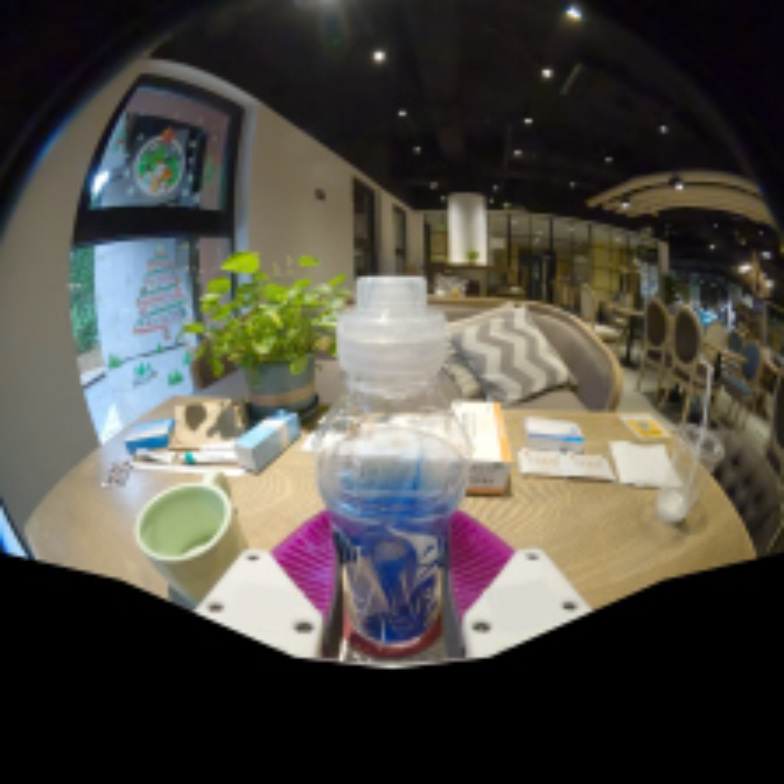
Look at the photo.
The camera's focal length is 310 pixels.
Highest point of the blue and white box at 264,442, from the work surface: 1.5 inches
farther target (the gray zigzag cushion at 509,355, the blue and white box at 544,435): the gray zigzag cushion
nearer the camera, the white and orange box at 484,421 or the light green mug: the light green mug
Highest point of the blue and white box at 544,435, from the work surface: 0.8 inches
